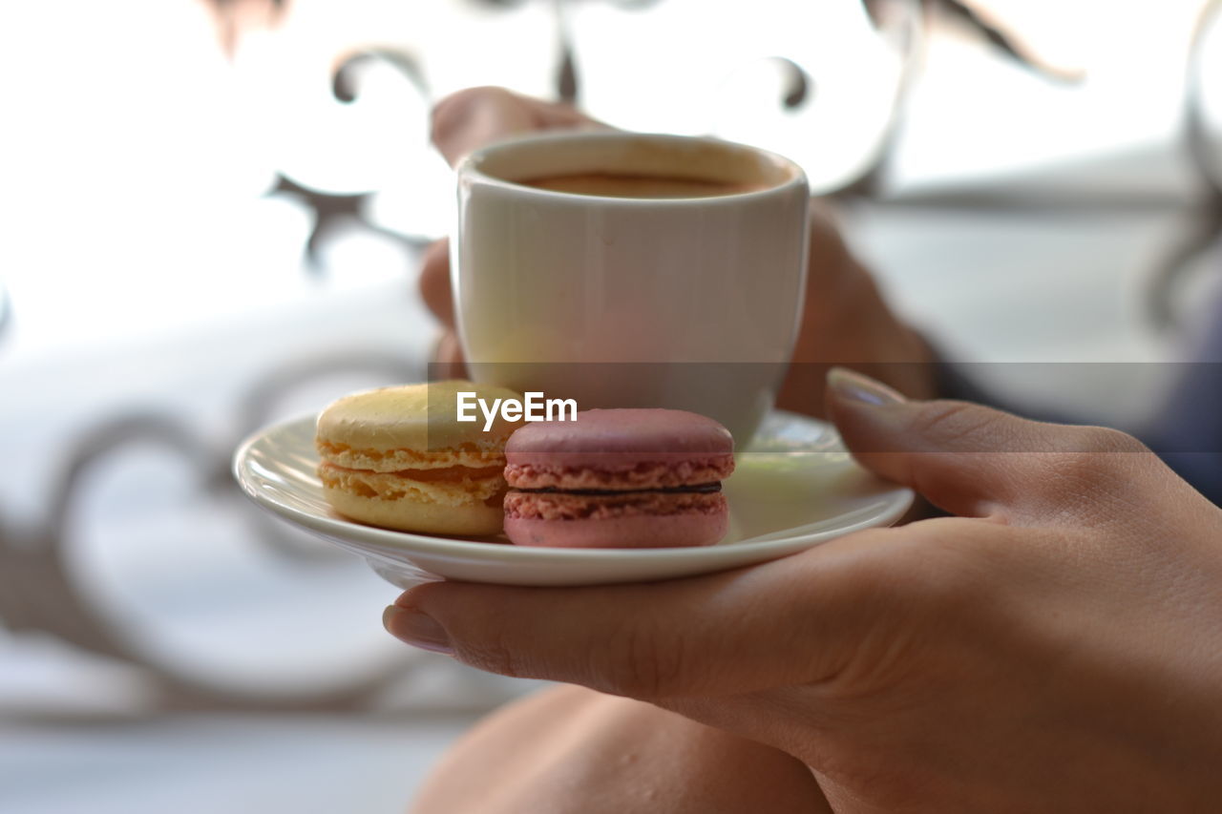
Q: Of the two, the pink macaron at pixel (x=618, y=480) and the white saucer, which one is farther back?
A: the white saucer
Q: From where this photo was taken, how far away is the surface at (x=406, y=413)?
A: 32.6 cm
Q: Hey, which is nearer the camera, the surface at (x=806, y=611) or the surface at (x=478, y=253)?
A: the surface at (x=806, y=611)
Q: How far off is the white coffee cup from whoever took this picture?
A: 34.0 cm
